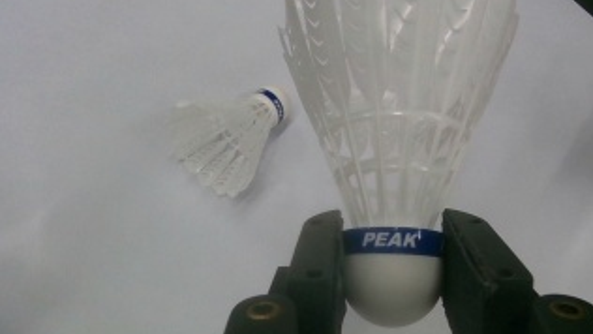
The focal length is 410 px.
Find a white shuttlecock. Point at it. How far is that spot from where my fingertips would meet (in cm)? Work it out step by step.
Where the fingertips would meet: pixel (388, 246), depth ~ 11.4 cm
White shuttlecock: pixel (224, 130), depth ~ 27.4 cm
Forward = object depth - fingertip depth = 27.4 - 11.4 = 16.0 cm
Right of the fingertips ~ -9.7 cm
Down from the fingertips ~ -6.8 cm
Distance = sqrt(forward**2 + right**2 + down**2) = sqrt(16.0**2 + (-9.7)**2 + (-6.8)**2) = 19.9 cm
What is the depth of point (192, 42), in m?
0.295
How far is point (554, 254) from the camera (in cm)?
32.5
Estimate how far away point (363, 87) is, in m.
0.075
